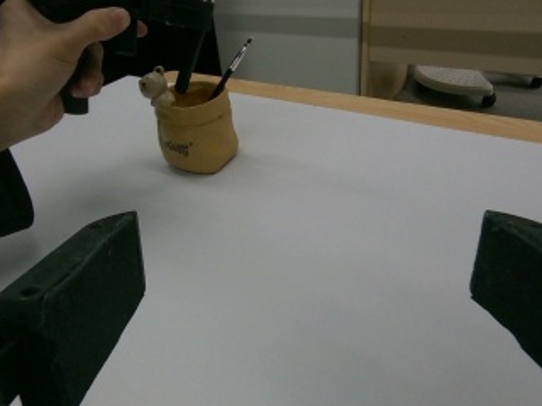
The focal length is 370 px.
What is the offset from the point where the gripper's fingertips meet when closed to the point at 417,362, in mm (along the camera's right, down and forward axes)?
(74, 85, 96)

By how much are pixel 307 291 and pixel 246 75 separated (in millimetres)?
1668

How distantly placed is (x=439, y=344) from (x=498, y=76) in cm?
224.1

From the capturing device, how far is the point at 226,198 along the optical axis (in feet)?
1.162

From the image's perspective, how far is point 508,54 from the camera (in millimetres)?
1225

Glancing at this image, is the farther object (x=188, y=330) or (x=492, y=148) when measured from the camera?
(x=492, y=148)

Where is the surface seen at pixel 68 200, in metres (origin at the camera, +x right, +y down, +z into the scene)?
(-0.211, -0.003, 0.383)

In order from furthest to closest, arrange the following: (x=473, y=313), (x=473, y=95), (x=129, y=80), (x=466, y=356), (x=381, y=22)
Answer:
(x=473, y=95) → (x=381, y=22) → (x=129, y=80) → (x=473, y=313) → (x=466, y=356)

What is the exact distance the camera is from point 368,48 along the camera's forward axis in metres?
1.475

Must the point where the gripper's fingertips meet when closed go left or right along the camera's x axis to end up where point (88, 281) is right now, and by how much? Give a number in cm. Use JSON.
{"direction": "left", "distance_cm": 4.5}

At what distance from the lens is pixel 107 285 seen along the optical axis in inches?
3.05

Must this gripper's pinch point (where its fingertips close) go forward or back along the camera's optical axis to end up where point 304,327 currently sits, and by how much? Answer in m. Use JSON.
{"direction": "forward", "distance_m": 0.123}

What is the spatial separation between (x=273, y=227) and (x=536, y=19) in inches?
51.09

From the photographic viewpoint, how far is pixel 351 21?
140.7 cm

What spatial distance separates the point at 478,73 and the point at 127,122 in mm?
1812

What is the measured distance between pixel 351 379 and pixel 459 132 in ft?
1.020

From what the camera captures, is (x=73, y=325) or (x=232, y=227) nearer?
(x=73, y=325)

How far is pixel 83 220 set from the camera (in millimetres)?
352

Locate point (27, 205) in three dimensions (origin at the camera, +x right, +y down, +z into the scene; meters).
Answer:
(-0.202, 0.002, 0.305)

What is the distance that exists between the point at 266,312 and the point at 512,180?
0.253 metres

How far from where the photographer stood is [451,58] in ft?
4.375

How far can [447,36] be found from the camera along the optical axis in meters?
1.295

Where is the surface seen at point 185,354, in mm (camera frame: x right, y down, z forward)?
(-53, 95, 229)

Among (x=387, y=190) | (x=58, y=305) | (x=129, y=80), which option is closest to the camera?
(x=58, y=305)

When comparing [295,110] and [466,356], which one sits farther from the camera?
[295,110]

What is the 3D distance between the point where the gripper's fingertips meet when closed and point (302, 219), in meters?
0.207

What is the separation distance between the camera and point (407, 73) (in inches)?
78.78
